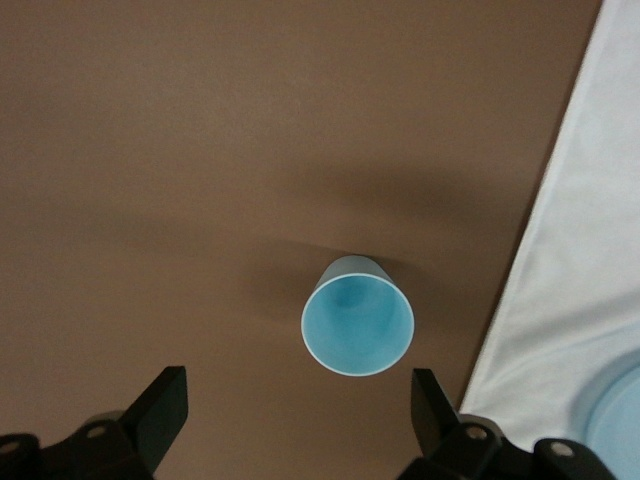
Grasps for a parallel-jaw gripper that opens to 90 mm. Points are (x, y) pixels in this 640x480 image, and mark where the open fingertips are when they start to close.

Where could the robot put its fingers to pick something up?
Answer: [[296, 318], [416, 305]]

